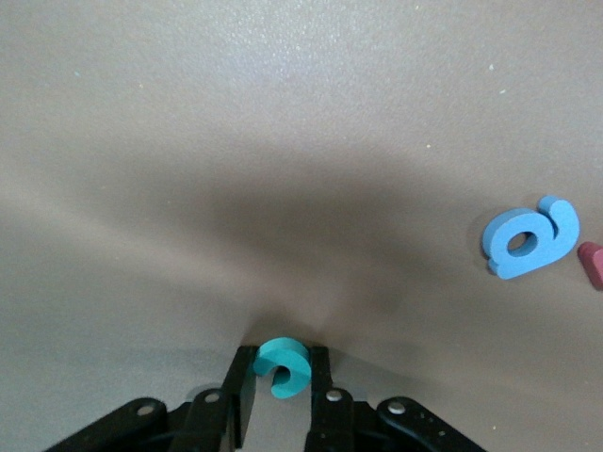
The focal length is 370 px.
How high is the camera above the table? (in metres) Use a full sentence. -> The lens's height over the table is 0.133 metres.
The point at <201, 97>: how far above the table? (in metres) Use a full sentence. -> Relative to the table, the height of the point at <201, 97> is 0.000 metres.
